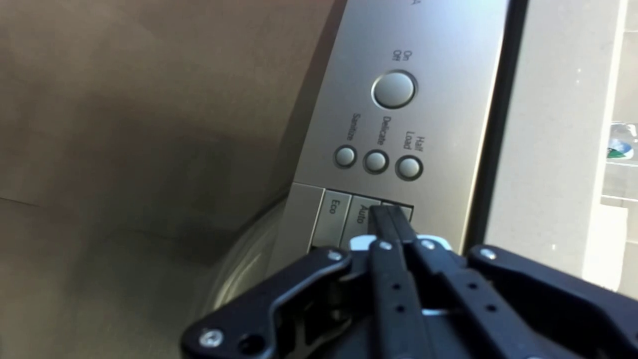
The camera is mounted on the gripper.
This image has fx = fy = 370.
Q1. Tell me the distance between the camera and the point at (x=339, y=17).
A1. 23 cm

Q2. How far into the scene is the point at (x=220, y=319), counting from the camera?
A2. 9 cm

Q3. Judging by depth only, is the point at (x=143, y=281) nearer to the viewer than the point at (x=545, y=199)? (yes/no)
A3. No

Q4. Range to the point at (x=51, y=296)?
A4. 70 cm

